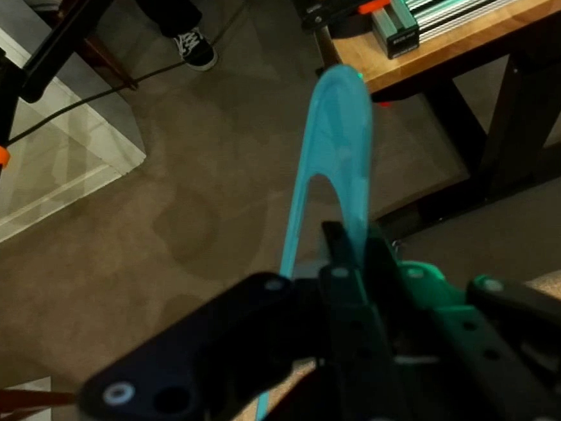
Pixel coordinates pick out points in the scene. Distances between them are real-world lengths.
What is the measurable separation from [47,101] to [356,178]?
1309 millimetres

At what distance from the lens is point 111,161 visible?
5.129 feet

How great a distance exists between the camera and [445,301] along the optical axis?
0.115 meters

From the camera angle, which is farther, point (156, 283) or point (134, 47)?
point (134, 47)

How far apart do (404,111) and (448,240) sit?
407 millimetres

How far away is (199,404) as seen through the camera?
8.6 cm

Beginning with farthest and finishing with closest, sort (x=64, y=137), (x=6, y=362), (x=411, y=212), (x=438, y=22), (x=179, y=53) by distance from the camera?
(x=179, y=53), (x=6, y=362), (x=64, y=137), (x=411, y=212), (x=438, y=22)

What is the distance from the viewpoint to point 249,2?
1.744 metres

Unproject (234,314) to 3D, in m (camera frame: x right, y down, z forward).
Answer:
(-0.010, 0.024, 0.107)

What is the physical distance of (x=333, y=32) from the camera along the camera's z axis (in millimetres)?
582

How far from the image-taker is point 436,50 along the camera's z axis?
0.559 meters

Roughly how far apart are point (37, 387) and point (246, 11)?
57.53 inches

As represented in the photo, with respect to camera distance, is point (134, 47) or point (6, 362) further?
point (134, 47)

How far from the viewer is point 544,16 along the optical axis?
569 millimetres

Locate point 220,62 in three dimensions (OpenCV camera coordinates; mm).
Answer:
(-220, -537, 1689)

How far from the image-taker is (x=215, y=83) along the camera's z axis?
1.665 meters

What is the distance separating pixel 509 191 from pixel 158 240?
1022 mm

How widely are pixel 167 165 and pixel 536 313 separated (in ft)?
5.132

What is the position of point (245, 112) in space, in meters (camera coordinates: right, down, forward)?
(-0.119, -0.332, 1.585)

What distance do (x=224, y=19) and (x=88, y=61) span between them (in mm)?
527

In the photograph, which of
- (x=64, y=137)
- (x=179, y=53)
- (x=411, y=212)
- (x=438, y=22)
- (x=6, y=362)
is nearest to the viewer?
(x=438, y=22)

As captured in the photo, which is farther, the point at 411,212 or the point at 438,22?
the point at 411,212

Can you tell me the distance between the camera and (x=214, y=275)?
4.623 feet
